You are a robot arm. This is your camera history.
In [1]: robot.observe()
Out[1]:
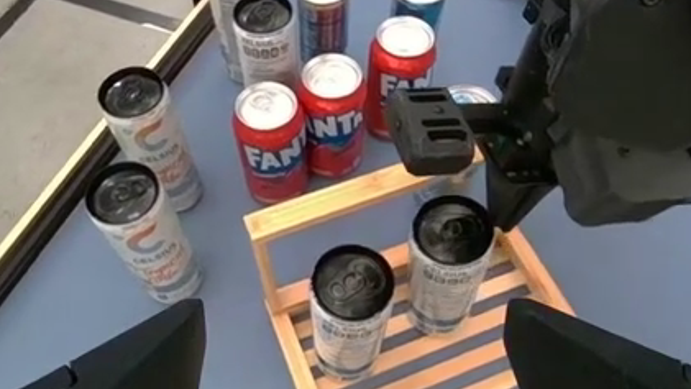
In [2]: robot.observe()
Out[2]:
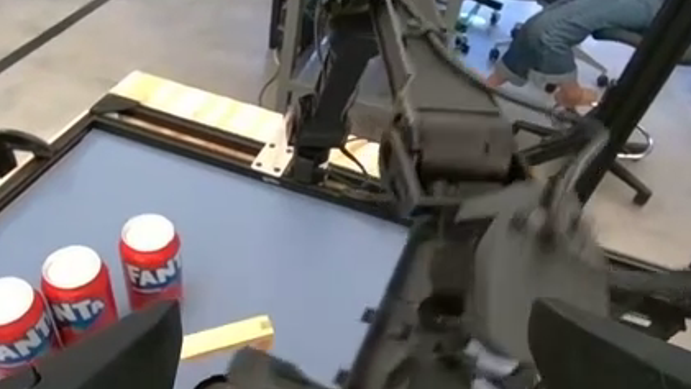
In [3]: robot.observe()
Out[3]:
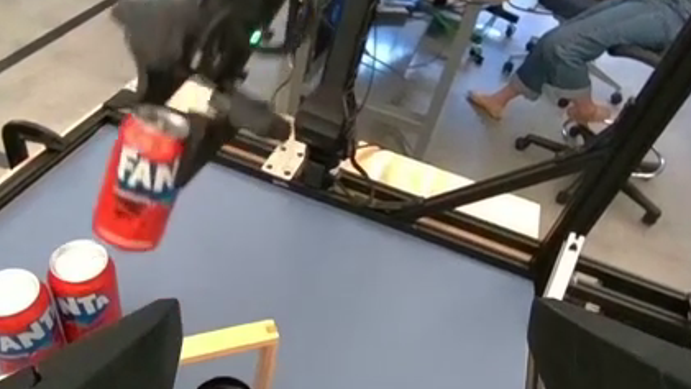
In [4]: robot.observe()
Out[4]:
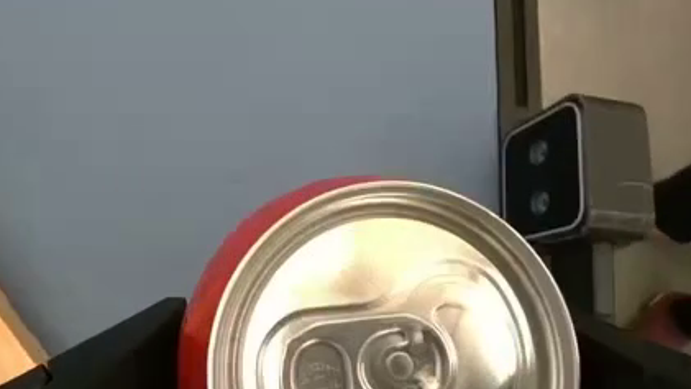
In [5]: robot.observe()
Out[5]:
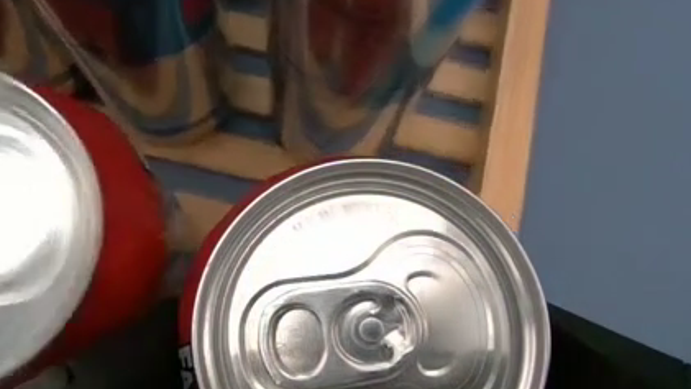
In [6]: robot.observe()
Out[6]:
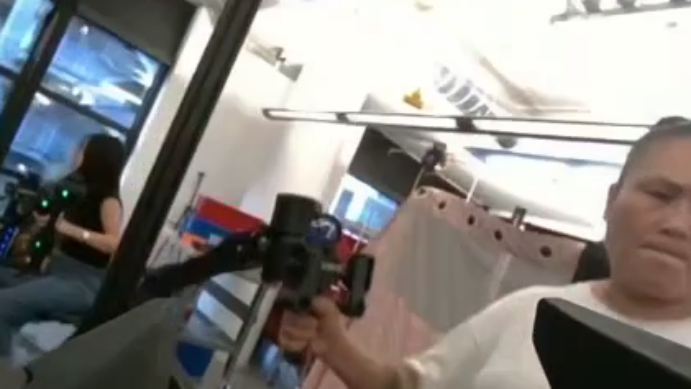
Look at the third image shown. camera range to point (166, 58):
40.1 cm
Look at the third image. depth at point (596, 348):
8.7 cm
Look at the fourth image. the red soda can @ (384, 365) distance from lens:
8.0 cm
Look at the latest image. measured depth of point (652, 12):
252.5 cm
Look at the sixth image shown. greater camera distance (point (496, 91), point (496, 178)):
point (496, 178)
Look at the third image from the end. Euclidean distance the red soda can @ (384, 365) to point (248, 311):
2.2 cm
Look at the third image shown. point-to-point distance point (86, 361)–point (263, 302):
61.6 cm
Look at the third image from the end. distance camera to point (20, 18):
19.9 cm
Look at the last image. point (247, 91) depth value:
419.7 cm
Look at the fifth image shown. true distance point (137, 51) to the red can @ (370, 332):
9.9 cm
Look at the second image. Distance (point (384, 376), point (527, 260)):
9.7 cm
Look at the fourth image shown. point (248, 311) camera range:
7.7 cm
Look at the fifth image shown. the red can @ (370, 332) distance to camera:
8.2 cm
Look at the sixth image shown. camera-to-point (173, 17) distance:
338.0 cm
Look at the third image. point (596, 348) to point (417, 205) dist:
75.5 cm
